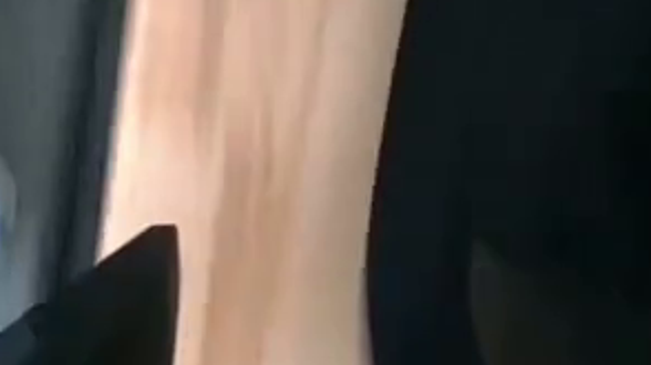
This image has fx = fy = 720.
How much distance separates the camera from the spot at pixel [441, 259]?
22.3 cm
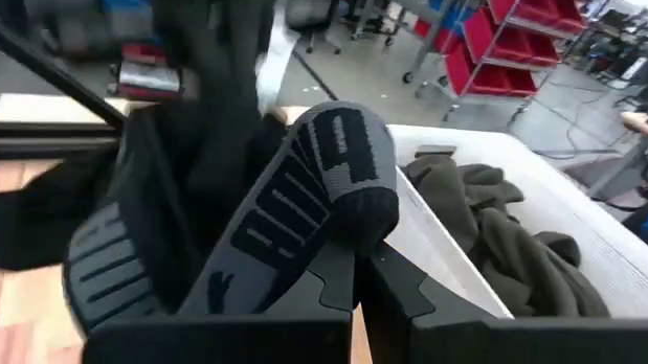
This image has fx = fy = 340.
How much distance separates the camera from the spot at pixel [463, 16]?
301.0 cm
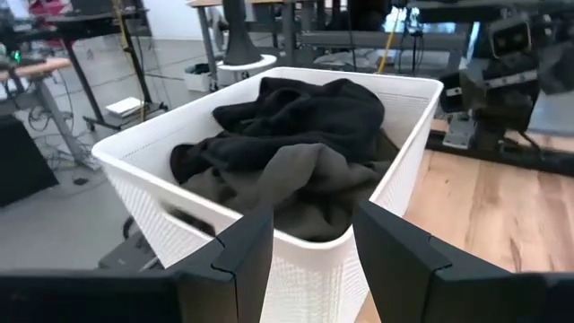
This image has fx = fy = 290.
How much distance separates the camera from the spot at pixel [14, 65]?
186.8 cm
